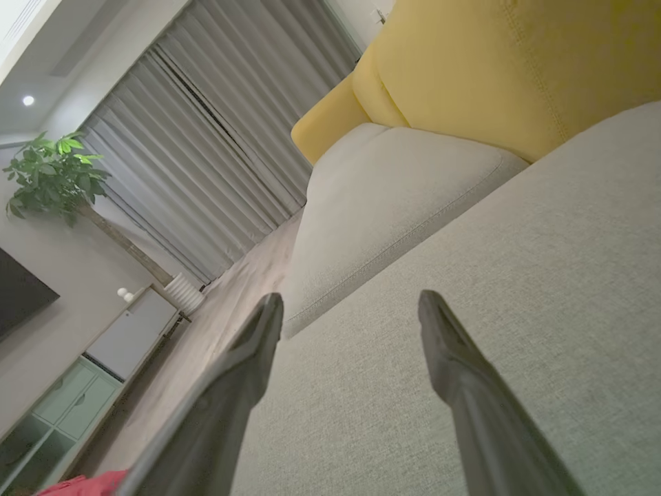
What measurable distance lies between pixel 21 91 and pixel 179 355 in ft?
8.431

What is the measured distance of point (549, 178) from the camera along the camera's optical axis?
369mm

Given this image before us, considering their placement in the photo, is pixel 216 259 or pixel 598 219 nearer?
pixel 598 219

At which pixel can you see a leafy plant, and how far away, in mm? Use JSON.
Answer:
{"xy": [53, 176], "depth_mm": 2798}

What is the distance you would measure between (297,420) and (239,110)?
3583 mm

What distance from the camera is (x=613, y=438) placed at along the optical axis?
14.8 centimetres

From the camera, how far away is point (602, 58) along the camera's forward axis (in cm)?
44.8

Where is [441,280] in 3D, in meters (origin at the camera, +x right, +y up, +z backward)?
(0.112, -0.033, -0.339)

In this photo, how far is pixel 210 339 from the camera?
2.208 metres

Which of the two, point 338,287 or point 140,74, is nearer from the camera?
point 338,287

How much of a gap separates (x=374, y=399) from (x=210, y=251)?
3.919m

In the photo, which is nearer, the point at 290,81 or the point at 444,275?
the point at 444,275

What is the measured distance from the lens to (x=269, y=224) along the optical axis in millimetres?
3819

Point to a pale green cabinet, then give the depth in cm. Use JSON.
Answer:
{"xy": [85, 385], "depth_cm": 200.3}

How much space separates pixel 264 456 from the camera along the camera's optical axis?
298 mm

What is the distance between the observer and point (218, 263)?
3967mm

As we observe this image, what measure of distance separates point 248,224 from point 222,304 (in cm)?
131.0

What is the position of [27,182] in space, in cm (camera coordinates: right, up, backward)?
(-239.7, 51.9, -276.3)

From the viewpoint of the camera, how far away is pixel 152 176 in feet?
12.005
